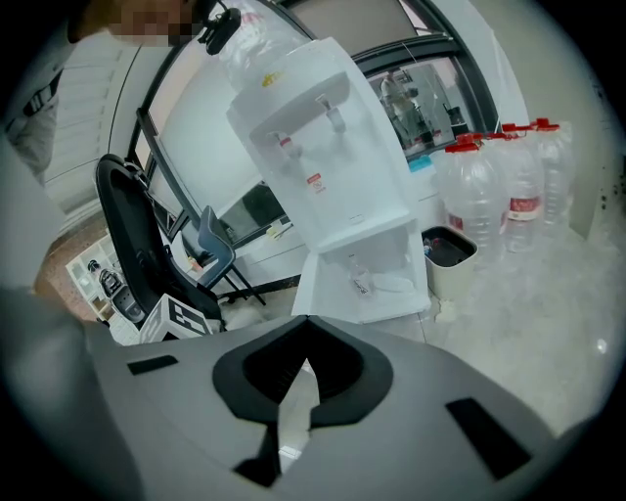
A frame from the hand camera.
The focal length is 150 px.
Which one is less deep in the scene, the surface at column 377, row 131 or the surface at column 261, row 233?
the surface at column 377, row 131
Tell me which of the surface at column 375, row 248 and the surface at column 278, row 235 is more distant from the lens.
the surface at column 278, row 235
What's the z-distance of the surface at column 236, row 117 from the camera (centimetres)?
25.2 centimeters
does the surface at column 225, row 187 sit further than 200 centimeters away from the lens
no
